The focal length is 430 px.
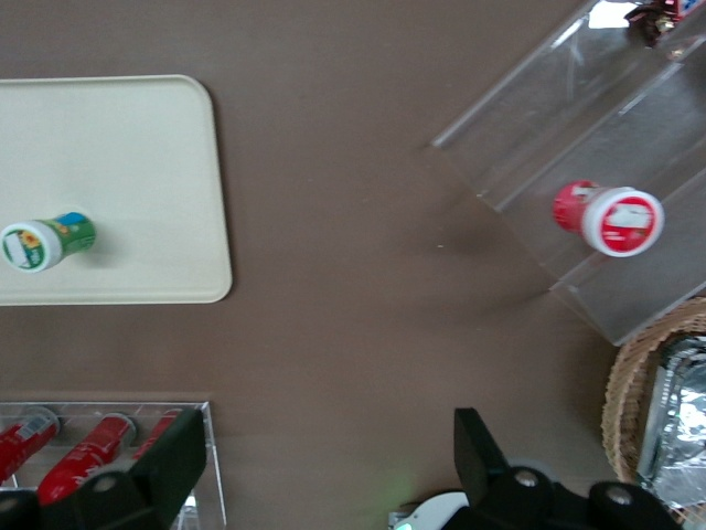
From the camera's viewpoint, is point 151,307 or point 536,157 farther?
point 151,307

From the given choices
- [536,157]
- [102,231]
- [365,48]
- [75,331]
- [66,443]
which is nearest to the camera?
[365,48]

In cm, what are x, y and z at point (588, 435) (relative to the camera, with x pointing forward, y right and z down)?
(59.9, 32.8, 24.2)

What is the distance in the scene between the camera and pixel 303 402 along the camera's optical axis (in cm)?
59.1

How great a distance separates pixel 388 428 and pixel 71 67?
594 millimetres

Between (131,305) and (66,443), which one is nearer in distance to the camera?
(131,305)

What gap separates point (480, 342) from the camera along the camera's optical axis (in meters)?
0.559

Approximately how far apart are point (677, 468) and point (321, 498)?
0.483 m

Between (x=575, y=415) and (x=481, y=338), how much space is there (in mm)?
185

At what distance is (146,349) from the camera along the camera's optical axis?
57.1cm

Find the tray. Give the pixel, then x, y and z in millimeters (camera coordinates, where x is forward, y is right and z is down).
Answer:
(132, 166), at (497, -265, -117)

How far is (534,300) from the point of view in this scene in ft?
1.773

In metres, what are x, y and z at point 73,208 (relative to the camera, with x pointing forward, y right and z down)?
(0.514, -0.348, -0.070)

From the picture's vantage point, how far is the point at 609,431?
0.543 metres

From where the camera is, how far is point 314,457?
0.619m

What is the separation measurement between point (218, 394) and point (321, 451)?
169 mm

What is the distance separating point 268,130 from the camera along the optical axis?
485 mm

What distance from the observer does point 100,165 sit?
498 millimetres
